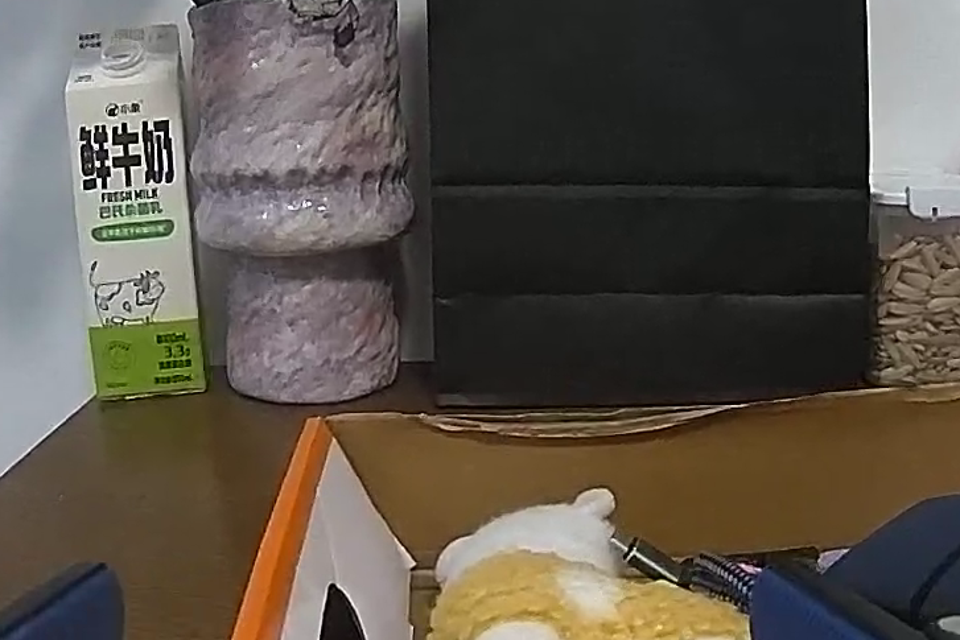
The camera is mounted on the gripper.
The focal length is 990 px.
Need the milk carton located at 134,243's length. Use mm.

Probably 231 mm.

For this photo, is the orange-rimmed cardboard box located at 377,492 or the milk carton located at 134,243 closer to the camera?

The orange-rimmed cardboard box is nearer.

